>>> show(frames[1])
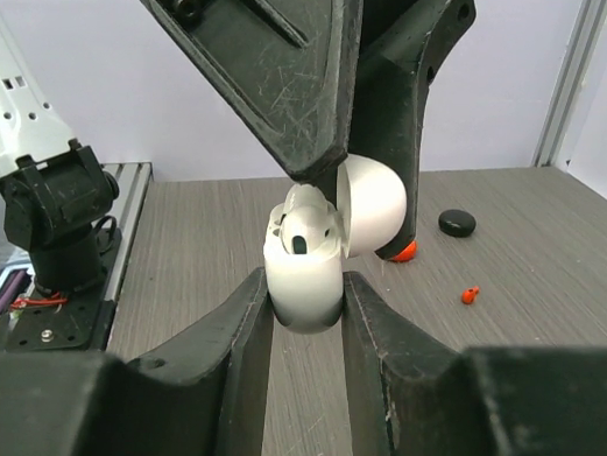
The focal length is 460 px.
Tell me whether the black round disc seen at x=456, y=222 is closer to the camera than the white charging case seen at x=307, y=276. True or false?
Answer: False
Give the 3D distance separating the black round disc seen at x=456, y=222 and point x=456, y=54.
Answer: 30.1 cm
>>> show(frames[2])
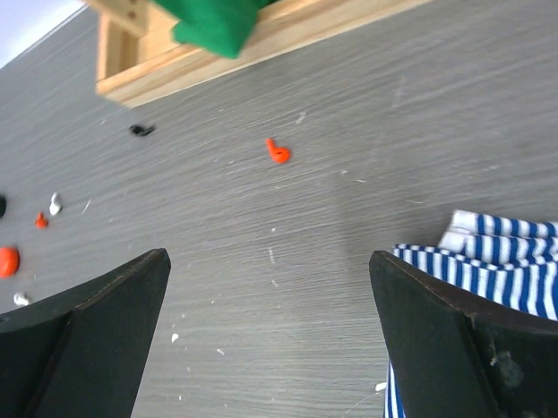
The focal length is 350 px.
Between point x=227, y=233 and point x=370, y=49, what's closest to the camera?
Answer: Point x=370, y=49
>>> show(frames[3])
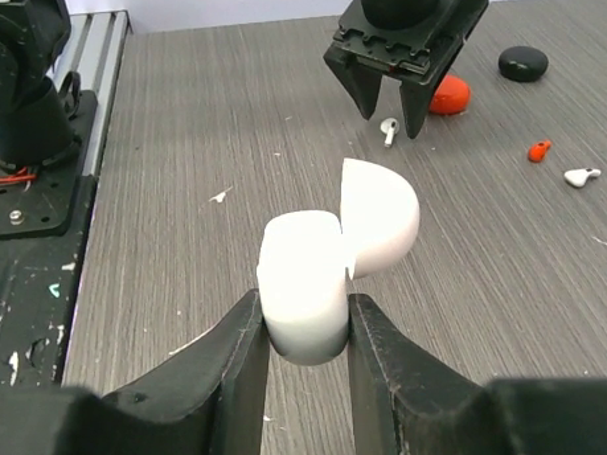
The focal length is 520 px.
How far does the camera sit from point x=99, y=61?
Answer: 57.7 cm
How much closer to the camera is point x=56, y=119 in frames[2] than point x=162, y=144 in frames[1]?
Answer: 17.5 cm
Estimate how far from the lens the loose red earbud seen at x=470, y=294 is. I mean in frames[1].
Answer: 48.5 cm
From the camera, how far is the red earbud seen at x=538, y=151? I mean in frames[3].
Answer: 42.6 cm
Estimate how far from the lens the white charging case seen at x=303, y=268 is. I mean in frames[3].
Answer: 11.7 cm
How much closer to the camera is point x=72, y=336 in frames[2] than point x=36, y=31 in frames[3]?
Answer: 27.6 cm
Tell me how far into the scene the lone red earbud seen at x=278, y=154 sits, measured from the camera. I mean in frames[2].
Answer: 34.1 cm
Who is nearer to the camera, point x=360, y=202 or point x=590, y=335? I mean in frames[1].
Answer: Point x=360, y=202
